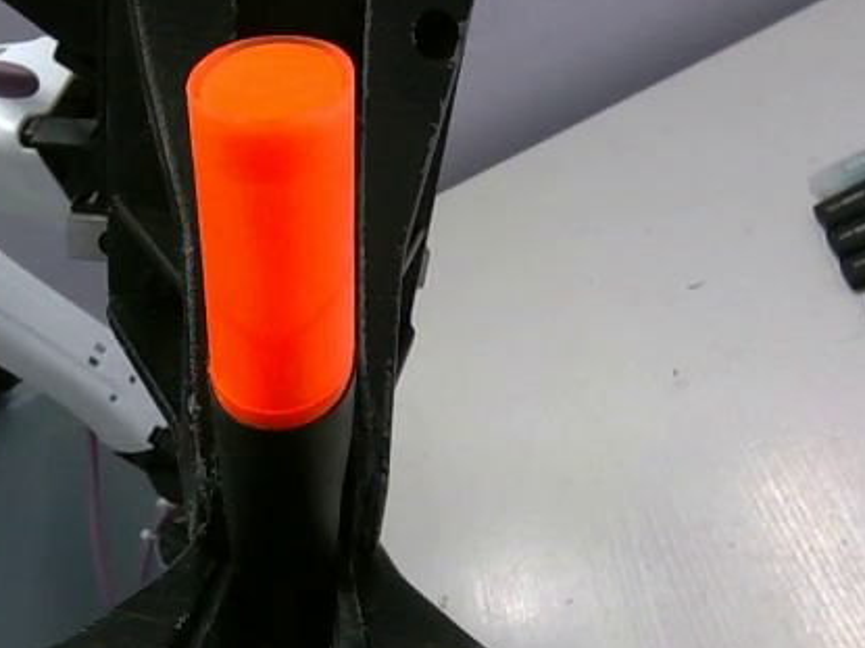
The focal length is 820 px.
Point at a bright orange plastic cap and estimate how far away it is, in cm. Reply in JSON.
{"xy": [272, 98], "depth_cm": 7.4}
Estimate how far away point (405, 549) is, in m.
0.589
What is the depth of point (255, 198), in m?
0.076
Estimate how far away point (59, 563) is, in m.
0.776
